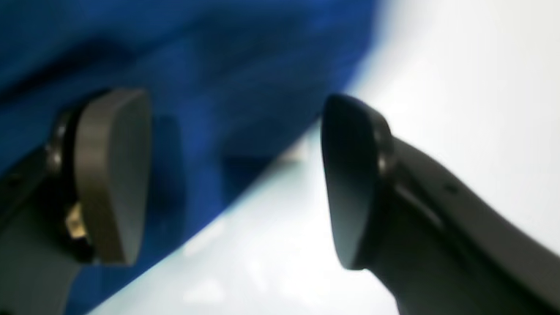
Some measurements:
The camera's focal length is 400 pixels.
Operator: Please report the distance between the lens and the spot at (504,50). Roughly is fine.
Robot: About 0.17 m
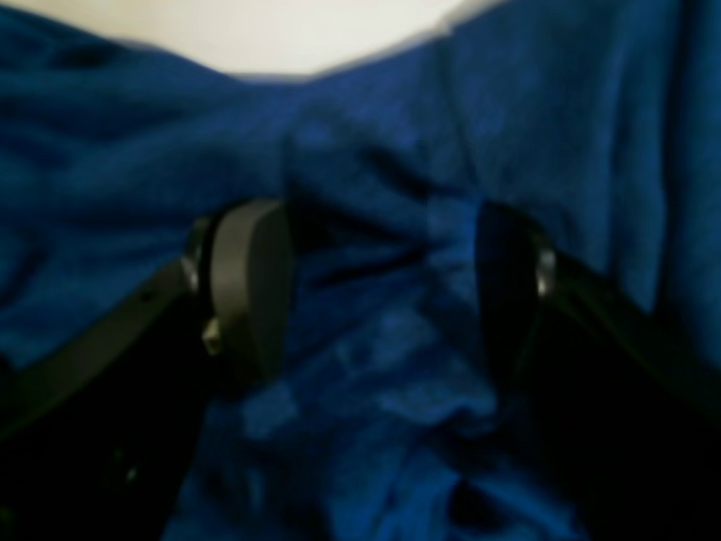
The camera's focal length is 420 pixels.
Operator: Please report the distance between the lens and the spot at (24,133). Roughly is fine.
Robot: About 0.12 m
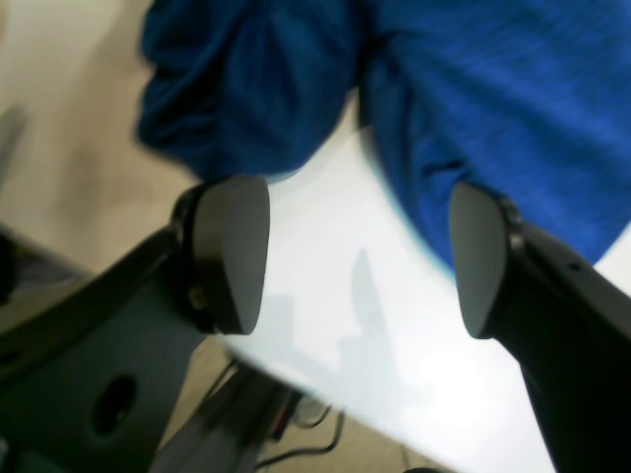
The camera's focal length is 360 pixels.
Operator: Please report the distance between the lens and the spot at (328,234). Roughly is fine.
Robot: About 0.23 m
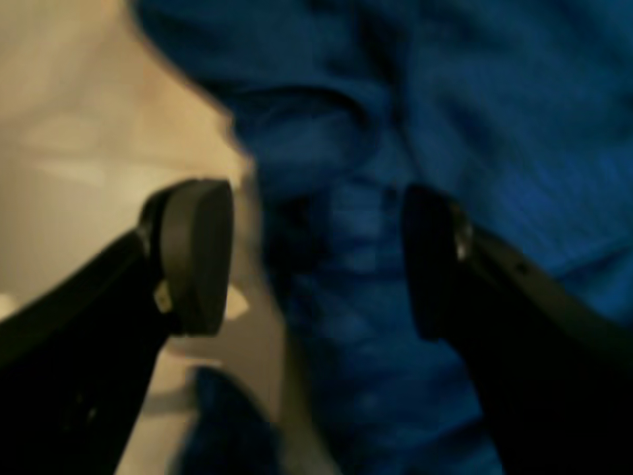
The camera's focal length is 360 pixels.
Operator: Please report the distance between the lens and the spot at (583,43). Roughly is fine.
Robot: About 0.13 m
